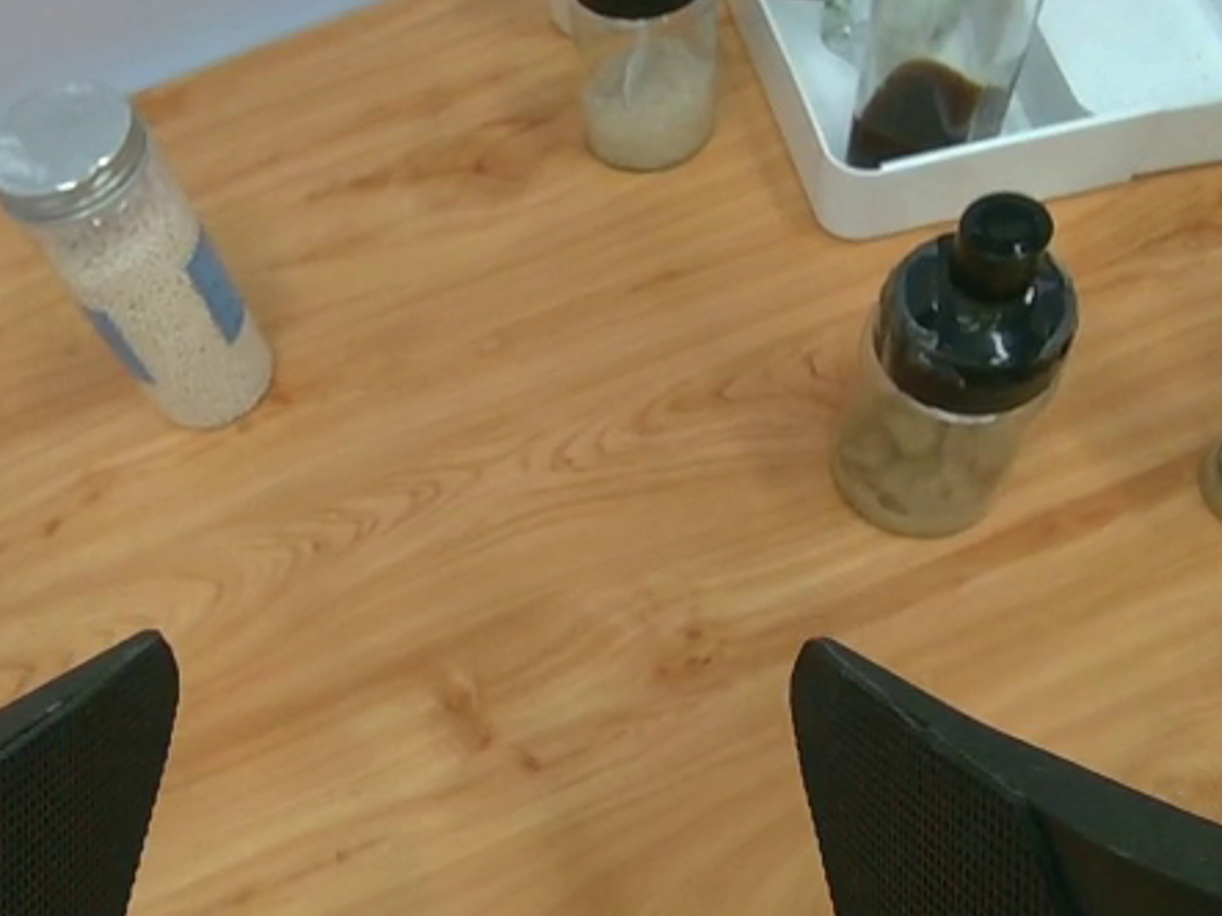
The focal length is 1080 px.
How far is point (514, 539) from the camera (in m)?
0.440
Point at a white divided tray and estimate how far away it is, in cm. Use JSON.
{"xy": [1198, 12], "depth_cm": 50.6}
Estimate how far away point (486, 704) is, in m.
0.409
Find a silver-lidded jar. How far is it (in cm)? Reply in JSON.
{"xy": [75, 169], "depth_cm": 36.5}
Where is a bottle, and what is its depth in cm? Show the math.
Pixel: (972, 335)
Opposite edges: (867, 326), (1046, 400)
Size in pixels = sqrt((1046 - 867)**2 + (400 - 326)**2) = 194 px
Physical size ~ 5.9 cm
Distance from the camera = focal length * physical size / size in pixels = 1080 * 5.9 / 194 = 32.8 cm
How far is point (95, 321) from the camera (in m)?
0.430
